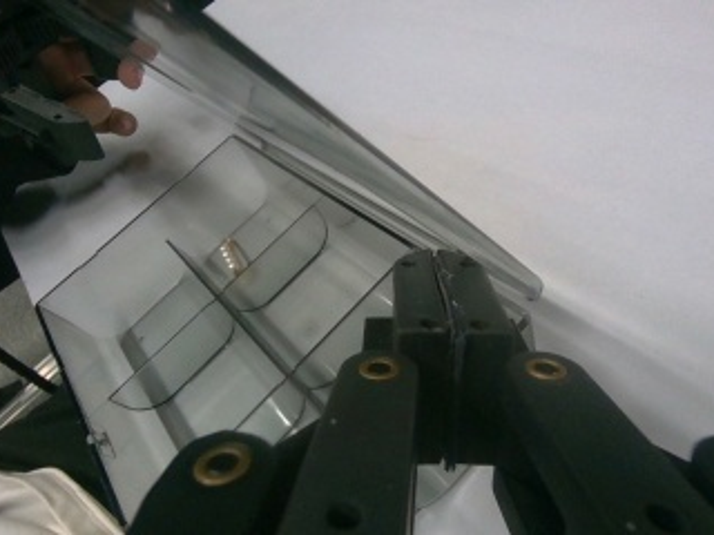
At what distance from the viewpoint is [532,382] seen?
0.219ft

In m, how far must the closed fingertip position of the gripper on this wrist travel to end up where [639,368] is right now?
0.090

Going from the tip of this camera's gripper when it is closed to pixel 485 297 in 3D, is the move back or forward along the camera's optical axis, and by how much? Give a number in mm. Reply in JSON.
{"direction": "back", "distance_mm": 22}

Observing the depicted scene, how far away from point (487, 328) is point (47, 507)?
28.9 centimetres

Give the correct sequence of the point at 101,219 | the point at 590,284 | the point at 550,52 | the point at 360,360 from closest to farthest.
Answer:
the point at 360,360 < the point at 590,284 < the point at 550,52 < the point at 101,219

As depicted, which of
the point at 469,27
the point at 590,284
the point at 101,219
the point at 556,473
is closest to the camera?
the point at 556,473

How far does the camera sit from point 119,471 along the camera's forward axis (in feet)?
0.551

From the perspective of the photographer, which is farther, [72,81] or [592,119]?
[72,81]

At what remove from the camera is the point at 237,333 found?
228 millimetres

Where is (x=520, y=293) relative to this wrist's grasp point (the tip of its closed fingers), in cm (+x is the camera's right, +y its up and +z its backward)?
(4.7, -0.3, -7.0)

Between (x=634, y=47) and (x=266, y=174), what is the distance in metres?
0.200

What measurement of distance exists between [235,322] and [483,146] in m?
0.148

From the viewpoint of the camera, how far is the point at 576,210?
19.6 centimetres

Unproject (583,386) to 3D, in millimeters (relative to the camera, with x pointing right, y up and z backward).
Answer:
(31, -16, -65)

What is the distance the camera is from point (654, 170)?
0.192 meters

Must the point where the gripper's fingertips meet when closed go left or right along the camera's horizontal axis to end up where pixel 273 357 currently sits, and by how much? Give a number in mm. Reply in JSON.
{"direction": "left", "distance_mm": 49}

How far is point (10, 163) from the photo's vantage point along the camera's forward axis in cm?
31.0

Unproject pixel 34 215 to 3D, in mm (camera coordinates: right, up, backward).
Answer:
(-244, 40, -380)

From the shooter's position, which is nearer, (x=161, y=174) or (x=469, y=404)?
(x=469, y=404)

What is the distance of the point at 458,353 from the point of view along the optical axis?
7.8 centimetres

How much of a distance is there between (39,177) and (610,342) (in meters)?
0.352

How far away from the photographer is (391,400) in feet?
0.213

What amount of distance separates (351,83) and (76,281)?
199mm

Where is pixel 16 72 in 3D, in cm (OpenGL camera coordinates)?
(-18.5, 10.7, -27.4)

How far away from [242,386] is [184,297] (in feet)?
0.239

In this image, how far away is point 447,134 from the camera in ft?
0.829

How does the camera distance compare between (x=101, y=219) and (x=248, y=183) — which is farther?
(x=101, y=219)
